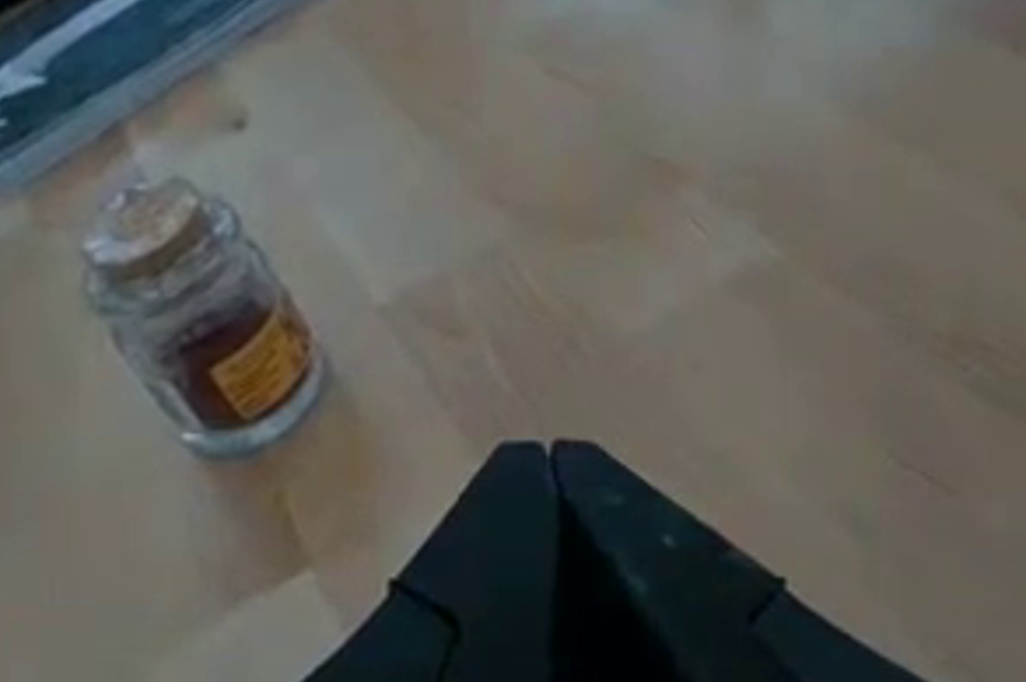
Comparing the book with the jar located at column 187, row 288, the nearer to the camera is the jar.
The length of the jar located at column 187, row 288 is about 6.8 centimeters.
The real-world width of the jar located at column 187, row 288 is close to 3.9 centimeters.
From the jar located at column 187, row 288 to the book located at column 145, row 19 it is 26.5 centimeters.
